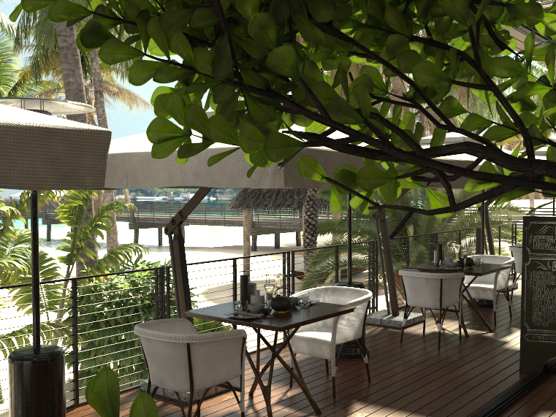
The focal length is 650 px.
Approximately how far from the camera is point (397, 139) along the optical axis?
43 centimetres

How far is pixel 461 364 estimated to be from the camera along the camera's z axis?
6.04 metres

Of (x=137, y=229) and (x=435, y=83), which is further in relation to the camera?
(x=137, y=229)

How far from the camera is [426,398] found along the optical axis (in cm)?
506

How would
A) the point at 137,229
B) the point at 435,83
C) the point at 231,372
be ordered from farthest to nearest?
the point at 137,229 → the point at 231,372 → the point at 435,83

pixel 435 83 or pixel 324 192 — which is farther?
pixel 324 192

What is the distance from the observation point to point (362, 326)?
5388 millimetres

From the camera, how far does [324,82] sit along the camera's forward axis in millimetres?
385

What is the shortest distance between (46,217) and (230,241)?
15734mm

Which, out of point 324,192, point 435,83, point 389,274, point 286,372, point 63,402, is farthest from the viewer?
point 324,192

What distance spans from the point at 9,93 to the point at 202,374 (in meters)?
32.6

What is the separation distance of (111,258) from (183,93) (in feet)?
34.2

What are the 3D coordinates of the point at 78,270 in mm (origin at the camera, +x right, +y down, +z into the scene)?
(-3664, 1142, 12019)

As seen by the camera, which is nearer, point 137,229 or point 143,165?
point 143,165

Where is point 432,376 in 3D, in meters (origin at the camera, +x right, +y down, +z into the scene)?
(1.36, 1.48, 5.65)

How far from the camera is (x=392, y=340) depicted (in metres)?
7.01

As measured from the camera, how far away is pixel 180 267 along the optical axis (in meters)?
5.39

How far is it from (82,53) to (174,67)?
89.7 feet

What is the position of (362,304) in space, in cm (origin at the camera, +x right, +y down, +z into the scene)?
(69, 79, 529)

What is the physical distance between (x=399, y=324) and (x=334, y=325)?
109 inches

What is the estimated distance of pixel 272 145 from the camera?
1.19 ft

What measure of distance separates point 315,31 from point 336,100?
0.06m

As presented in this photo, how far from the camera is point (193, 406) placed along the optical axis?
4950mm
